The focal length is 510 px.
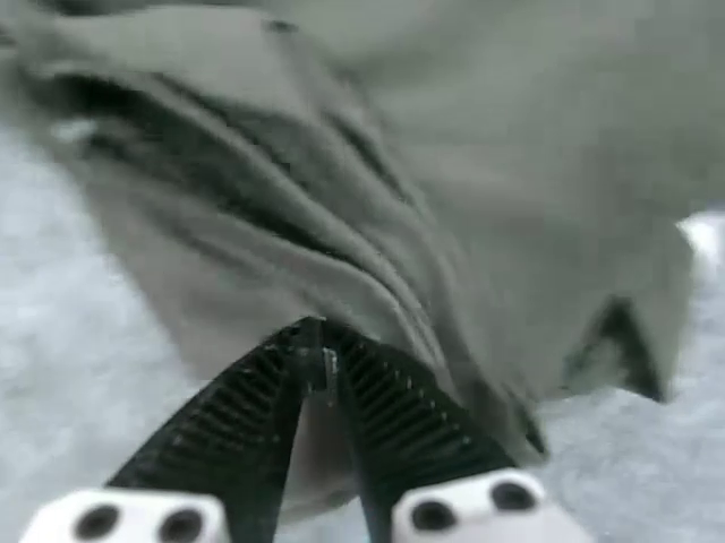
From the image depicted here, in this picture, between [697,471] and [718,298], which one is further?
[697,471]

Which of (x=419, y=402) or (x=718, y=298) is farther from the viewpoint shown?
(x=718, y=298)

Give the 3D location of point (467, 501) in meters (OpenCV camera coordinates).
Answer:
(0.016, 0.034, 0.075)

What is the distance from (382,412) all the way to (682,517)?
0.134 m

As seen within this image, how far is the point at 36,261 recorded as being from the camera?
5.10 inches

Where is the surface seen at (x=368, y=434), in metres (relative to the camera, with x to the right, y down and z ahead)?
(0.002, 0.031, 0.094)

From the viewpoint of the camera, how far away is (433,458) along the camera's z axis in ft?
0.287

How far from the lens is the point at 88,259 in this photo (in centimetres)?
12.9

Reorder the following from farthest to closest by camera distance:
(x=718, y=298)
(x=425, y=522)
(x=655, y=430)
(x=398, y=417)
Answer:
(x=655, y=430) → (x=718, y=298) → (x=398, y=417) → (x=425, y=522)

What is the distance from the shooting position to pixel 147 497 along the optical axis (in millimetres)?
75

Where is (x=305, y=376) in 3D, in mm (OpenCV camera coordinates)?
(-12, 26, 120)

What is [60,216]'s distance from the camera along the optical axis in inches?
4.86

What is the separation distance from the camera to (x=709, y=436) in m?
0.151

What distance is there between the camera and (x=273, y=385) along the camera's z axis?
0.107 meters

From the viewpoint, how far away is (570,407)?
147 mm

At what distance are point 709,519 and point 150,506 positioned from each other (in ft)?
0.597

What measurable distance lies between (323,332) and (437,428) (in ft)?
0.138

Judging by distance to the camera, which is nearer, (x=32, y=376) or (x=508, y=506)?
(x=508, y=506)

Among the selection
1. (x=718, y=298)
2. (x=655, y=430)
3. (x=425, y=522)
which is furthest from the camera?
(x=655, y=430)

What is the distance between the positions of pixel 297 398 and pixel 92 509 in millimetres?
48

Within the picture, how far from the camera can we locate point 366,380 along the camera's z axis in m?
0.109

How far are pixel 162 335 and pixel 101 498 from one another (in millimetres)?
65
